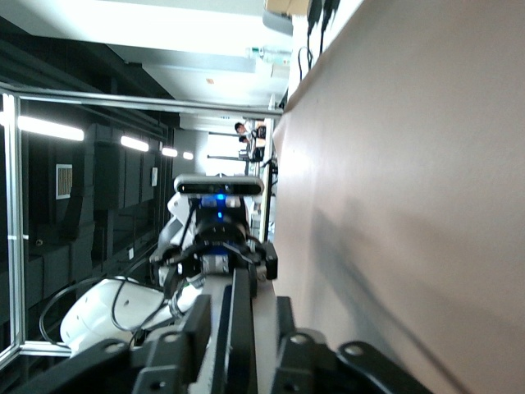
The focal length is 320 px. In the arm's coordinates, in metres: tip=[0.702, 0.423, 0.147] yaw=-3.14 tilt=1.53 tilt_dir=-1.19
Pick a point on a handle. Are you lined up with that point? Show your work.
Handle: at (242, 312)
Going straight down, the gripper lands at: (498, 326)
Error right in the image ≈ -0.007 m
Error up in the image ≈ 0.007 m
Image right, in the arm's axes = (cos(yaw), sin(yaw)) = (cos(-3.14), sin(-3.14)) = (-1.000, -0.002)
Image up, in the arm's axes = (-sin(yaw), cos(yaw)) = (0.002, -1.000)
Move = error right × image right + error up × image up = -0.007 × (-1.000, -0.002) + 0.007 × (0.002, -1.000) = (0.007, -0.007) m
Target = tip + move = (0.702, 0.423) + (0.007, -0.007) = (0.709, 0.416) m
Length of the move = √(0.007² + (-0.007)²) = 0.010 m
Lined up (within 0.02 m)? 0.010 < 0.02, so yes
